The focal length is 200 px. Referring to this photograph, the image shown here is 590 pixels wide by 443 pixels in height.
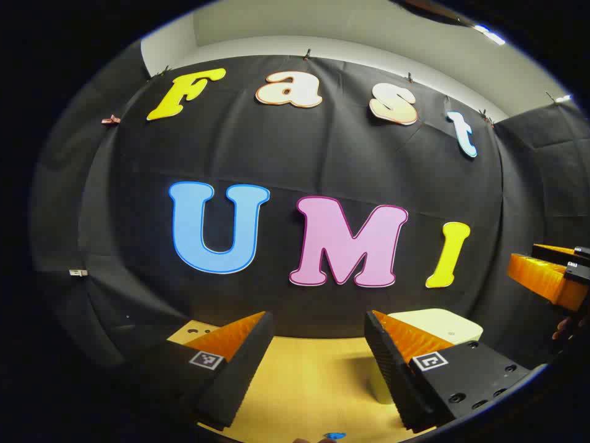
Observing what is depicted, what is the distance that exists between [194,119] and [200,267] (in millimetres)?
584

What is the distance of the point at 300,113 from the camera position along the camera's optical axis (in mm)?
568

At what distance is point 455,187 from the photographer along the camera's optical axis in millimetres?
557

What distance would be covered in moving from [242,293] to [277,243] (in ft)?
0.735

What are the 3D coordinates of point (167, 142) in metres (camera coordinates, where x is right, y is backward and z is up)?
(-0.477, -0.559, 0.327)

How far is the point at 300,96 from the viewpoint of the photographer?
0.567 metres

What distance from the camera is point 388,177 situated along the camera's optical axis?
1.861 feet

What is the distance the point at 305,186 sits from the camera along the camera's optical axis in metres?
0.567

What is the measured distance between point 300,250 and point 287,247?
0.038 meters

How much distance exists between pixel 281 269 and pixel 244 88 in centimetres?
74.2

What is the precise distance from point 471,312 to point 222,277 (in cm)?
110.8

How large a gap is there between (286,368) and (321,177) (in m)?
0.683

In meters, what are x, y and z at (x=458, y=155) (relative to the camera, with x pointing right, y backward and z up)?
(0.657, -0.558, 0.319)

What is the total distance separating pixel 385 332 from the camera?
0.317 feet

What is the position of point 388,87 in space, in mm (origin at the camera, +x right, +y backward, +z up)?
(367, -575, 652)

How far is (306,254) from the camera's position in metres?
0.570

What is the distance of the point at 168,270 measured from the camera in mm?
561

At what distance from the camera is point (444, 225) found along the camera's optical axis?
56.2 centimetres
